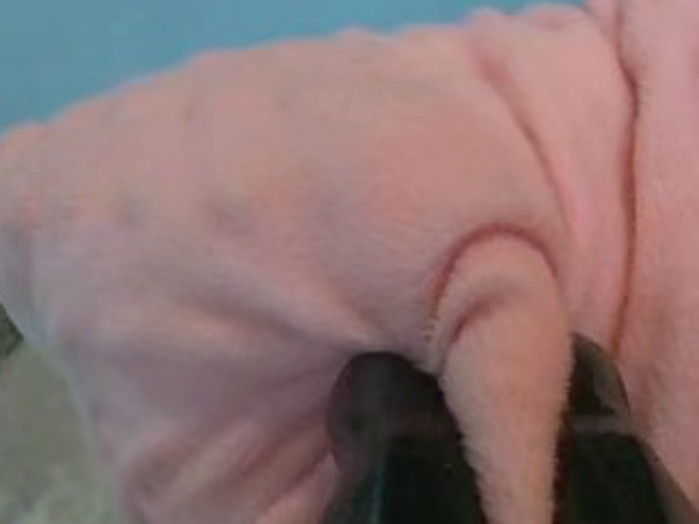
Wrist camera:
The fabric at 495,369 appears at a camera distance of 3.0 inches.
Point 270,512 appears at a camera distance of 4.3 inches.
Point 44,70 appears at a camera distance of 12.0 inches.
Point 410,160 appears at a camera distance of 3.7 inches.
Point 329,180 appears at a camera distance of 3.8 inches.
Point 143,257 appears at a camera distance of 4.3 inches.
